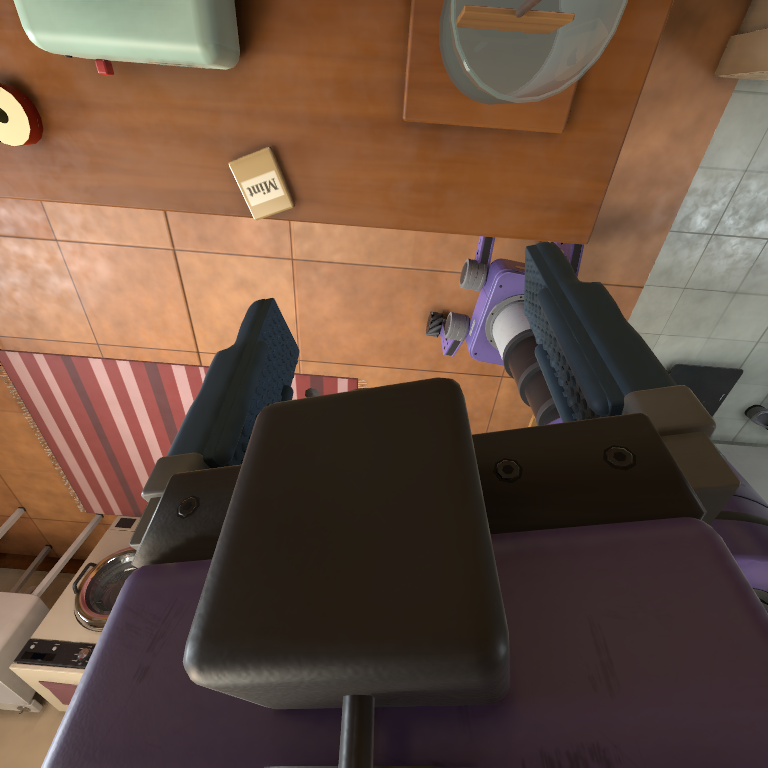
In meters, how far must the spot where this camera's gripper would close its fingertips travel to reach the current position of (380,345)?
1.582

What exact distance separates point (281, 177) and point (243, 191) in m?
0.063

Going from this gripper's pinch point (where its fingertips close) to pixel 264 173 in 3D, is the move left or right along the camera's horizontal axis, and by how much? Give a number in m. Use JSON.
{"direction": "left", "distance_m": 0.182}

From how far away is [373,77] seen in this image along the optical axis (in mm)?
521

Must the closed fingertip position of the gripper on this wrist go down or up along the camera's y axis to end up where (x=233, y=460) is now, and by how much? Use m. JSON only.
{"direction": "down", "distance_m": 0.052}

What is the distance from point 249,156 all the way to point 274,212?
79mm

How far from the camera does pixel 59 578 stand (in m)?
2.743

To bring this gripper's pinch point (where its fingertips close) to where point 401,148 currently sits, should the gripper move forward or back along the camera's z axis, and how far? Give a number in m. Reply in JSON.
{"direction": "forward", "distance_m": 0.410}

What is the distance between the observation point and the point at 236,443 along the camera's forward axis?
0.349 ft

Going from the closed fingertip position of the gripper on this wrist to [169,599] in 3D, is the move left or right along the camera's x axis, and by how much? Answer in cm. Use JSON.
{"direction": "left", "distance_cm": 4.1}

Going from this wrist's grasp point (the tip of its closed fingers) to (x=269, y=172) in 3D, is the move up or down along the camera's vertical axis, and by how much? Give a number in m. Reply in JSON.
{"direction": "up", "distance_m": 0.278}

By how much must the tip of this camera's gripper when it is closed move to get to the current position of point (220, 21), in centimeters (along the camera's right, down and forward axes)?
(-18.9, -37.3, 28.7)

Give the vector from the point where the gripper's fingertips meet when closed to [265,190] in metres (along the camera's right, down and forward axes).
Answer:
(-0.184, -0.259, 0.439)

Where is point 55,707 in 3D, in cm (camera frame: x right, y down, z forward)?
(-174.6, 172.0, 210.6)

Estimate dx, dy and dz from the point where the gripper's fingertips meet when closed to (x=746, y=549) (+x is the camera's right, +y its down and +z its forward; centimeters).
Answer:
(36.5, 20.1, 25.1)

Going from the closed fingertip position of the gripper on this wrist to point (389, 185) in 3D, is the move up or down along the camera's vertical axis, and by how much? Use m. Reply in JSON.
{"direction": "up", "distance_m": 0.266}

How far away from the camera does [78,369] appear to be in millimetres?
1877

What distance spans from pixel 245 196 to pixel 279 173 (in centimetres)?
6.5

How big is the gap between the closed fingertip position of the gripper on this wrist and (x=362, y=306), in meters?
1.507

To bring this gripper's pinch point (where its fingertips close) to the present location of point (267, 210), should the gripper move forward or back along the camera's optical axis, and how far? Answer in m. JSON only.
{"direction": "forward", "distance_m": 0.455}
